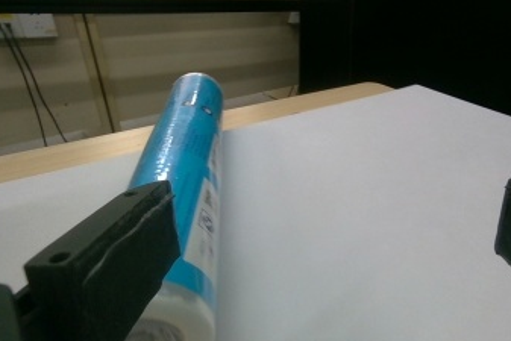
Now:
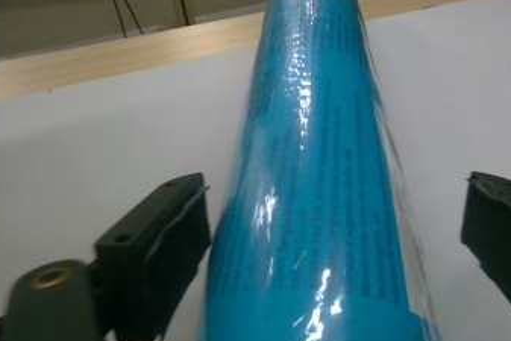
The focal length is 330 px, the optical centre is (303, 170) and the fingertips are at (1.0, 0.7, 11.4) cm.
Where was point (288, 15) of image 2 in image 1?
[163, 129]
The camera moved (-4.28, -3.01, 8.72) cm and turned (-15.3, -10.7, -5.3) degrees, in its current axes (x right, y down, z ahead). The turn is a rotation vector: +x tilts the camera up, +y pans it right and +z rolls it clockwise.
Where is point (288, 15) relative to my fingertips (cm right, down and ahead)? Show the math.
Same point in image 1: (163, 129)
Lens distortion: small
Corrected for the turn = (163, 129) rotated by (15.3, 10.7, 5.3) degrees = (232, 29)
Shift in x = 232 - 288 = -56 px
Pixels from centre = 232 - 303 = -71 px
Depth = (focal length × move right - pixels from centre × move ahead) / shift = (330 × (-4.28) - (-71) × 8.72) / (-56) = (-1412.4 - (-619.12)) / (-56) = -793.28 / (-56) = 14.2 cm
Right of the camera = (x - centre x) × depth / focal length = (288 - 303) × 14.2 / 330 = -0.6 cm
Down from the camera = (y - centre y) × depth / focal length = (15 - 170) × 14.2 / 330 = -6.7 cm
Offset = (right, down, depth) - fingertips = (-0.6, -6.7, 14.2) - (1.0, 0.7, 11.4) = (-1.6, -7.4, 2.8) cm
Is that point where the fingertips would close? no
